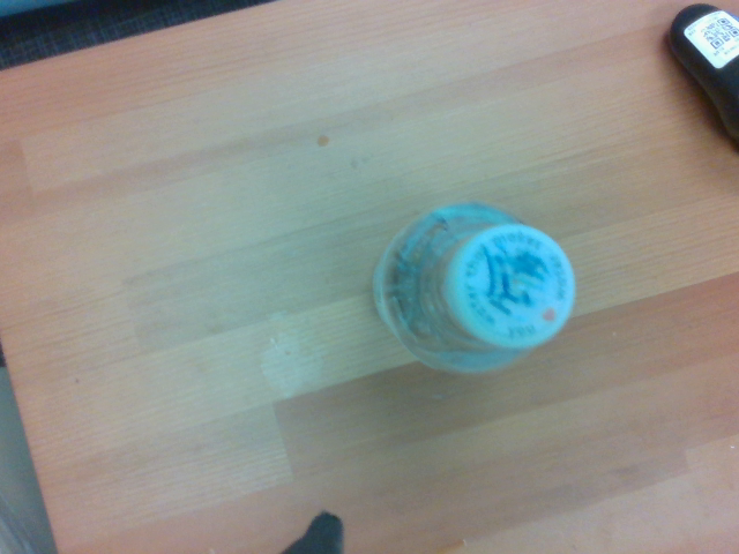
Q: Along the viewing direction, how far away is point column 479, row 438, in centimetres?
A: 38.8 centimetres or so.
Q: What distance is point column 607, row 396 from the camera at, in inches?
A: It's about 15.4 inches away.
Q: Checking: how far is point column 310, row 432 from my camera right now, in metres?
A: Point column 310, row 432 sits about 0.384 metres away.
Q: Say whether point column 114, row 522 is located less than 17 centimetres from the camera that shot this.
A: No.
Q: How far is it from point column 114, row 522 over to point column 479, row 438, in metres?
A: approx 0.201 metres
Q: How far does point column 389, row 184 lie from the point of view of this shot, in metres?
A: That's 0.394 metres.
